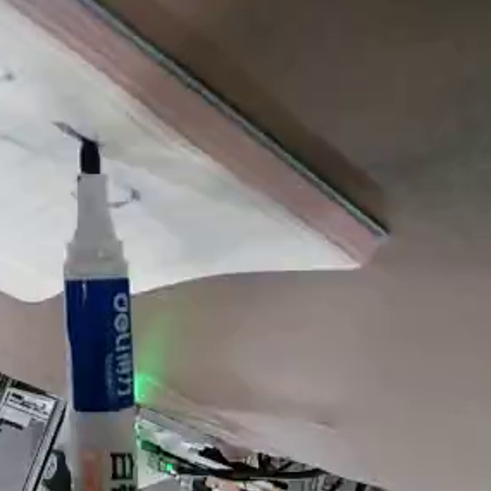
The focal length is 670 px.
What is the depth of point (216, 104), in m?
0.124
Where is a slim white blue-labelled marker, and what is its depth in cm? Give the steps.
Pixel: (99, 293)
Edges: (70, 417), (136, 415)
Size in the image = √((136 - 70)² + (417 - 415)²) = 66 px
Actual size ≈ 1.3 cm
Depth = focal length × actual size / size in the image = 670 × 1.3 / 66 = 13.2 cm
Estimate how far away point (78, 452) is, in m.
0.131
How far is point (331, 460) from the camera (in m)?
0.655
